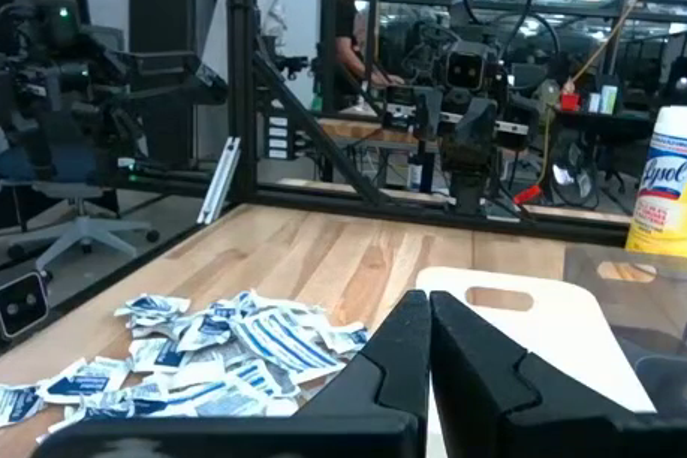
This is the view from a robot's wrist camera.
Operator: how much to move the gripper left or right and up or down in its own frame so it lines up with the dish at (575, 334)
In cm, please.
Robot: right 12.1 cm; down 13.5 cm
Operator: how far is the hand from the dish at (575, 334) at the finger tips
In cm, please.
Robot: 27.7 cm
